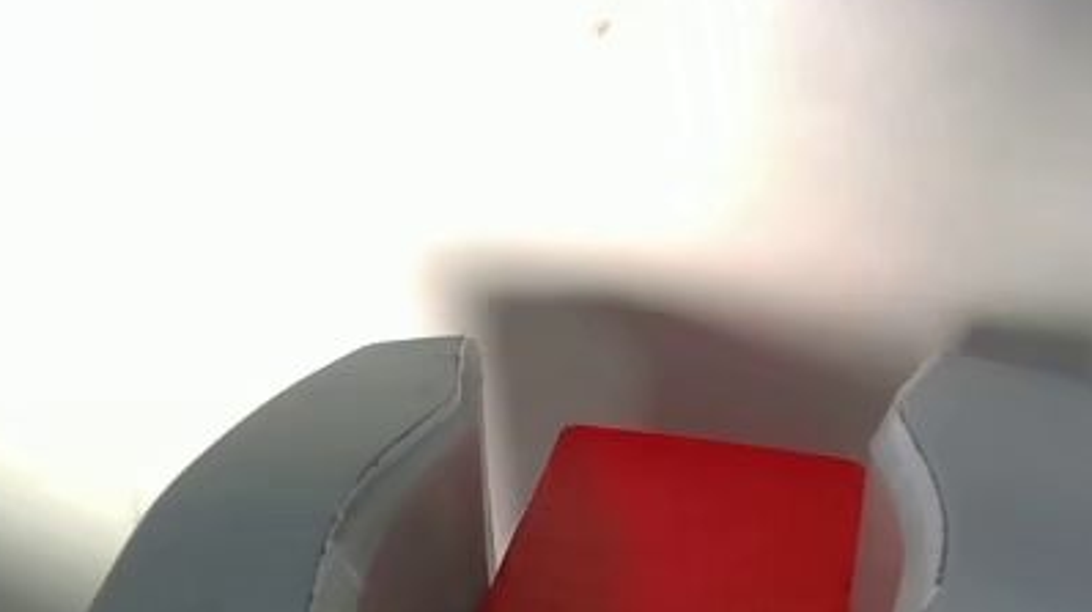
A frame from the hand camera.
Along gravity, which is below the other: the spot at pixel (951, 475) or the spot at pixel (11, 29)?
The spot at pixel (11, 29).
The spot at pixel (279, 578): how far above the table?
About 7.6 cm.
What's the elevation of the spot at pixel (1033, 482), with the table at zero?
About 5.0 cm.
